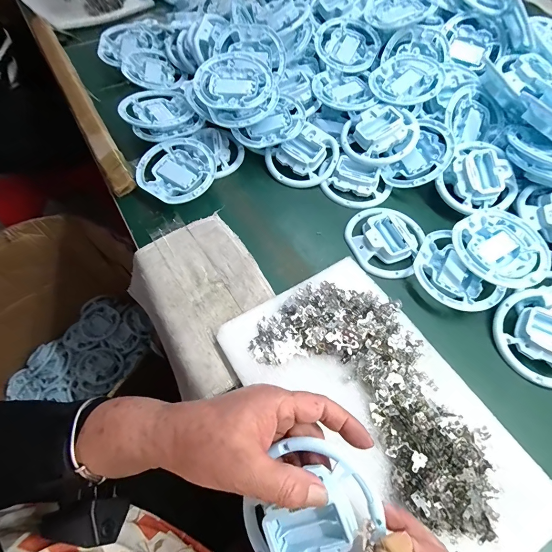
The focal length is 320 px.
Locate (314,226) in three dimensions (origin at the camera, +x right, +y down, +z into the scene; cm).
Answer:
(5.2, -6.6, 42.2)

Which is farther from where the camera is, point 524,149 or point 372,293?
point 524,149

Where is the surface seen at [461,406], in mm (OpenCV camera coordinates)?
(182, 128, 309)

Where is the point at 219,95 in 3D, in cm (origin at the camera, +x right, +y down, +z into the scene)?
(-8.0, -25.4, 44.5)

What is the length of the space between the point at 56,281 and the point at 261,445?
2.541 feet

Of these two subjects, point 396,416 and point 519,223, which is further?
point 519,223

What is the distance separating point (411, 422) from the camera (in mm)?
292

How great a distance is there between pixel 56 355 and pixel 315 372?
853 mm

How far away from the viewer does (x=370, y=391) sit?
1.014 ft

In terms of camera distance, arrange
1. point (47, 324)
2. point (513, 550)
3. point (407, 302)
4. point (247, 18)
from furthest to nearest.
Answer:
1. point (47, 324)
2. point (247, 18)
3. point (407, 302)
4. point (513, 550)

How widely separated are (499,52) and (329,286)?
19.82 inches

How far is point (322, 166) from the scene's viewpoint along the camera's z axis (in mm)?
462

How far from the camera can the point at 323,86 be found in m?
0.499

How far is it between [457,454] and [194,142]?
49.4 centimetres

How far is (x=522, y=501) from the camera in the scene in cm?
27.4

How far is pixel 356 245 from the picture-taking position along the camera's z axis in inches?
15.67

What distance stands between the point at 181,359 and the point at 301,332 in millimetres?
128

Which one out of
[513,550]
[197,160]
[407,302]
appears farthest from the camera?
[197,160]

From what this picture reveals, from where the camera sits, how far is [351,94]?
1.631 feet

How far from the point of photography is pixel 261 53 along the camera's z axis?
0.483 meters

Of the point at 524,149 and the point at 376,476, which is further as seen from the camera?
the point at 524,149

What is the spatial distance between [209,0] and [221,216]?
507 mm

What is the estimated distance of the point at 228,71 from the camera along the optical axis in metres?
0.463
